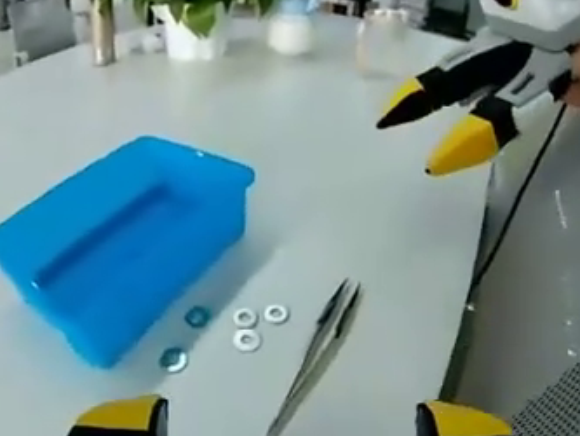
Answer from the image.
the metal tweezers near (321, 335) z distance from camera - 0.22 metres
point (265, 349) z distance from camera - 0.21 metres
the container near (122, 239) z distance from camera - 0.27 metres
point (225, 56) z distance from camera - 0.73 metres
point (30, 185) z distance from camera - 0.33 metres
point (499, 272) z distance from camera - 0.28 metres
